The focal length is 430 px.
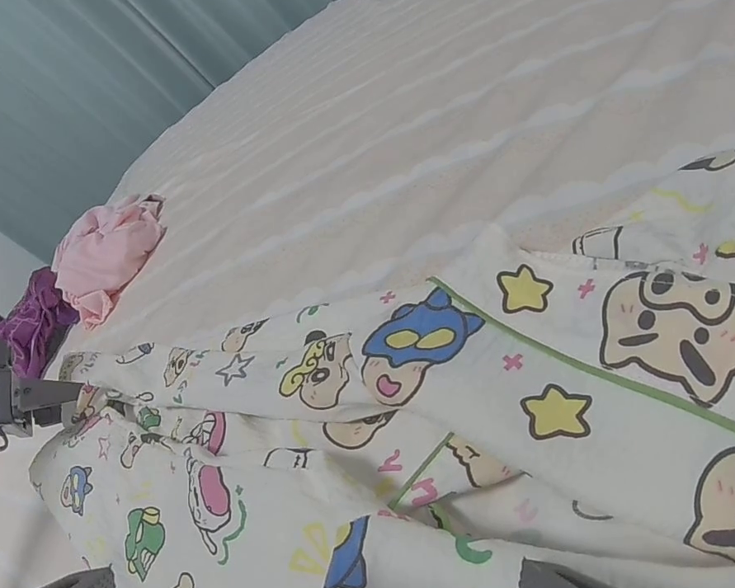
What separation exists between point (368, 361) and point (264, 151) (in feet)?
1.44

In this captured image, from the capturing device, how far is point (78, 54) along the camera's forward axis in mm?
1374

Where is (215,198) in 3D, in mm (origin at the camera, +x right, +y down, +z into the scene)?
(-194, -128, 533)

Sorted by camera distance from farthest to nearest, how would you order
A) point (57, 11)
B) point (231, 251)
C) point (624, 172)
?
1. point (57, 11)
2. point (231, 251)
3. point (624, 172)

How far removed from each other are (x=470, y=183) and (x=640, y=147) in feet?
0.32

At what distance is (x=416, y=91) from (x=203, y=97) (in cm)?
149.2

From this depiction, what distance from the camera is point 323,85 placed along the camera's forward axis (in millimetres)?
567

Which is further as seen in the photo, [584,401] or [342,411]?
[342,411]

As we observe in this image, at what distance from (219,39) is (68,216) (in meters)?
1.30

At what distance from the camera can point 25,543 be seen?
30.1 cm

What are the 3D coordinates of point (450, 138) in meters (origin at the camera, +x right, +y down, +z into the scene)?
(0.060, -0.111, 0.301)

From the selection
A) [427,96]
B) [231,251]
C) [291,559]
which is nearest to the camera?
[291,559]

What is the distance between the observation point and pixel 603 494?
0.12 meters

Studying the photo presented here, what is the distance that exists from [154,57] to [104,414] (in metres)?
1.63

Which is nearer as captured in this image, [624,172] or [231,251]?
[624,172]

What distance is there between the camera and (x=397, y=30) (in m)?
0.55

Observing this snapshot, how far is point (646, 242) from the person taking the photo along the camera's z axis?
0.463 ft

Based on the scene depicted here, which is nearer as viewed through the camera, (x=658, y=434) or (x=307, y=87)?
(x=658, y=434)

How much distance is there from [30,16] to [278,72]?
132.8cm

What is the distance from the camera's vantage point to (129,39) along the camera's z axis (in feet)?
4.46

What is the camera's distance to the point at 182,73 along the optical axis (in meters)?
1.48

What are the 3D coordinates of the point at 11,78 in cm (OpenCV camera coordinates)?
(-147.7, -100.4, 138.4)

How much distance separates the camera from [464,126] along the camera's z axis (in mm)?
301
